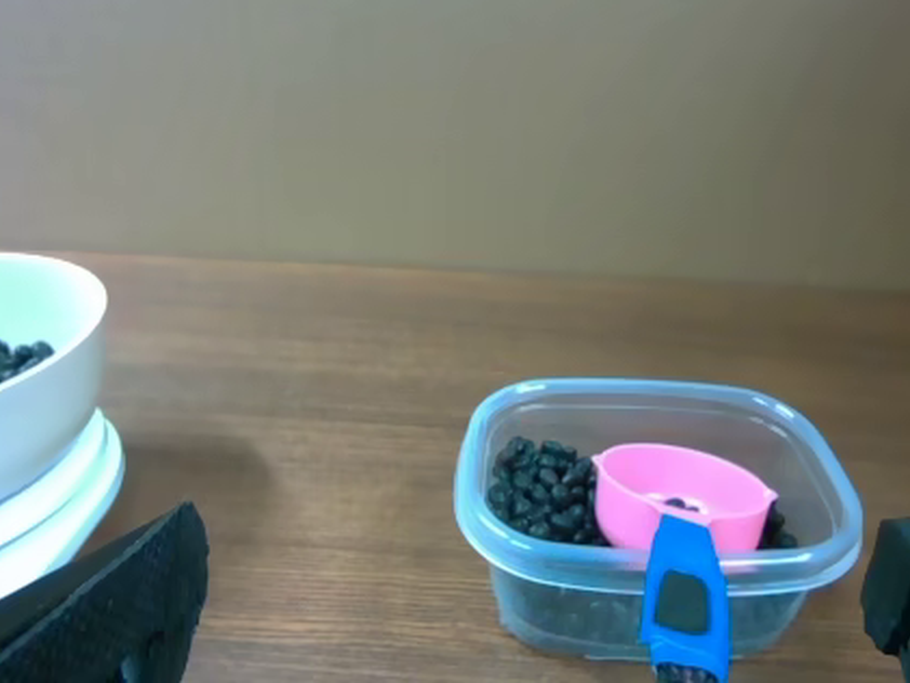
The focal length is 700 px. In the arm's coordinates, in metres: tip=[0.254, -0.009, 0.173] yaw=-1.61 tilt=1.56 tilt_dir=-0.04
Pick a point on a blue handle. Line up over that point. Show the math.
Blue handle: at (686, 601)
Spot straight below the gripper: below the image
Gap right in the image ≈ 0.046 m
Gap up in the image ≈ 0.075 m
Image right, in the arm's axes = (cos(yaw), sin(yaw)) = (cos(-1.61), sin(-1.61)) = (-0.039, -0.999)
Image up, in the arm's axes = (-sin(yaw), cos(yaw)) = (0.999, -0.039)
Move = gap right × image right + gap up × image up = 0.046 × (-0.039, -0.999) + 0.075 × (0.999, -0.039) = (0.073, -0.049) m
New position = tip + move = (0.254, -0.009) + (0.073, -0.049) = (0.327, -0.058) m
Length of the move = √(0.073² + (-0.049)²) = 0.088 m
Lined up to begin with (within 0.02 m)? 0.088 ≥ 0.02, so no
